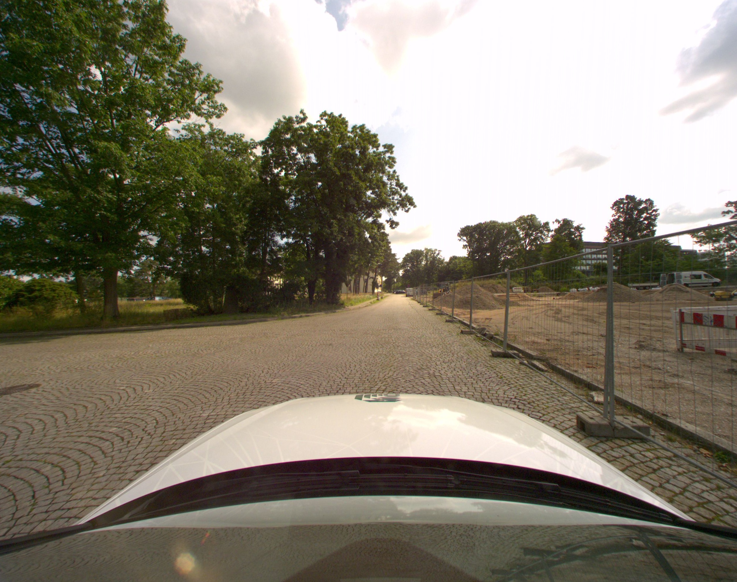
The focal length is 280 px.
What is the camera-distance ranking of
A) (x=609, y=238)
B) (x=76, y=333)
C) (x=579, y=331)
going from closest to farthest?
1. (x=579, y=331)
2. (x=76, y=333)
3. (x=609, y=238)

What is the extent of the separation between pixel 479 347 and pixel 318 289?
2546 cm

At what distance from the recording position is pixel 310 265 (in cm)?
2375

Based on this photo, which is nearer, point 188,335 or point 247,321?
point 188,335

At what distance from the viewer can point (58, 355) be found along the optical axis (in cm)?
833

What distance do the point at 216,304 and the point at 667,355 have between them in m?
23.7

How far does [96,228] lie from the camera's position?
15419 mm

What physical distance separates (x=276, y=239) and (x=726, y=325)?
24.4 metres

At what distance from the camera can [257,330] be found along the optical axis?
12.7 meters

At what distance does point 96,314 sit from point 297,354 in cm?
2032

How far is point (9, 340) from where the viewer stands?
13.1 metres

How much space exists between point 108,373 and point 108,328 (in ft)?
42.9

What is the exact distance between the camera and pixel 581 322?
533 inches

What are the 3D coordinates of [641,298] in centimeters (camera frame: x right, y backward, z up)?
(2529, -2603, -85)

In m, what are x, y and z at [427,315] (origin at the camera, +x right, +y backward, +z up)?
(3.28, -16.69, -1.55)

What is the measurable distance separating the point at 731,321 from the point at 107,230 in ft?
77.3

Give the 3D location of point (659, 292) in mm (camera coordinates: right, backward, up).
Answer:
(29980, -28879, -330)

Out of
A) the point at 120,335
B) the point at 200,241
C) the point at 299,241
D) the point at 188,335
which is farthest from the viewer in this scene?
the point at 299,241

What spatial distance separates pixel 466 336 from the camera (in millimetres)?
9187

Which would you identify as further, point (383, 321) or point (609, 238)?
point (609, 238)

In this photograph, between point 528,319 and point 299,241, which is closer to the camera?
point 528,319

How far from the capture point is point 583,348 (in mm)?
7665

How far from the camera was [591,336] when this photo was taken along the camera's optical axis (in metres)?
9.63
